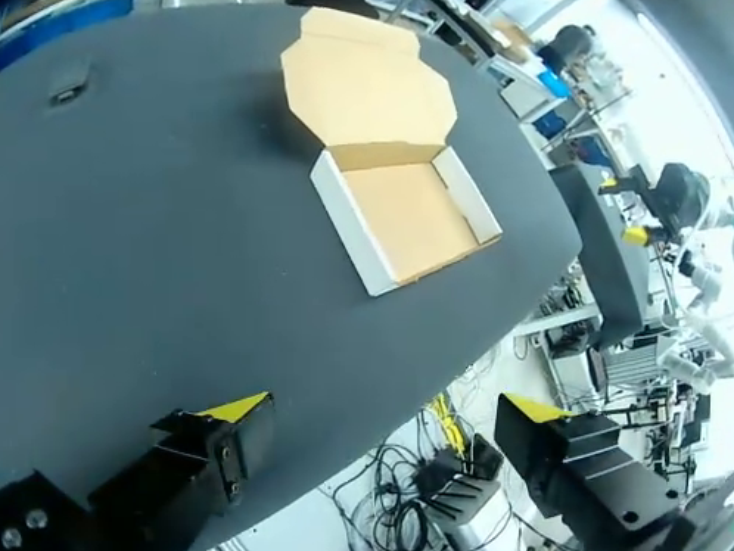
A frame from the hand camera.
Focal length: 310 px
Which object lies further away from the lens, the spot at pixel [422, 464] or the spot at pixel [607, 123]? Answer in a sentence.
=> Depth comparison of the spot at pixel [422, 464] and the spot at pixel [607, 123]: the farther is the spot at pixel [607, 123].
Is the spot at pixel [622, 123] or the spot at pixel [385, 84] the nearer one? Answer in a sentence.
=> Of the spot at pixel [622, 123] and the spot at pixel [385, 84], the lower depth value goes to the spot at pixel [385, 84].
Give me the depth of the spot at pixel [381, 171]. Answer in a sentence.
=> The range from the camera to the spot at pixel [381, 171] is 35.6 centimeters.
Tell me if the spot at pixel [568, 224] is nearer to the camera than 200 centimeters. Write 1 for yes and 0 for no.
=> 1
